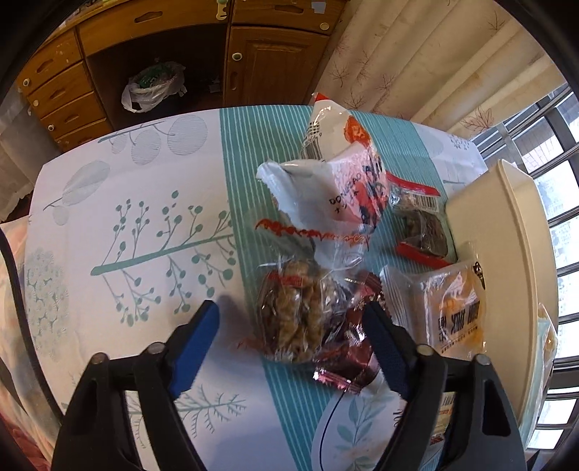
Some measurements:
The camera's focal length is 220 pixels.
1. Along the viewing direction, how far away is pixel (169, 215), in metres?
About 0.131 metres.
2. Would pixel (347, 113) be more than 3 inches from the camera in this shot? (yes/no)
Yes.
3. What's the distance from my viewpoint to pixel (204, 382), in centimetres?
About 11.0 centimetres.
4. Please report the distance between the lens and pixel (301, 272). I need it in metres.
About 0.107 metres.
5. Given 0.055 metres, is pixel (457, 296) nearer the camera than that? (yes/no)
No.
